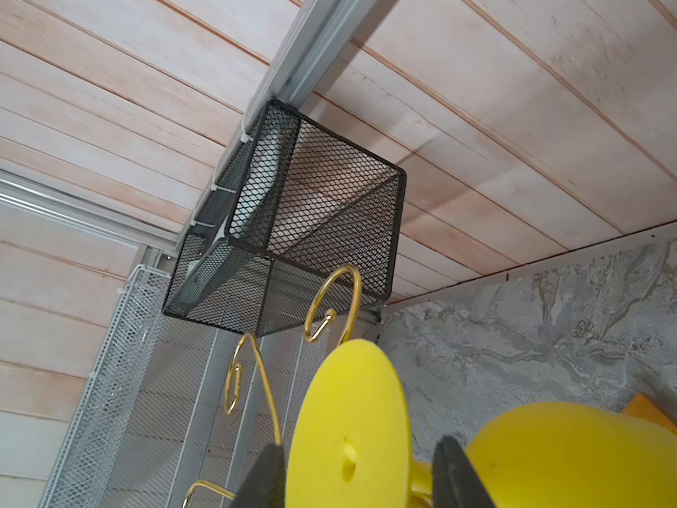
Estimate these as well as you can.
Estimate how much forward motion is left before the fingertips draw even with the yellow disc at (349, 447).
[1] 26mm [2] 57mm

1

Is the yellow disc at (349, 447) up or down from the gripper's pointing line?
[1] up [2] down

2

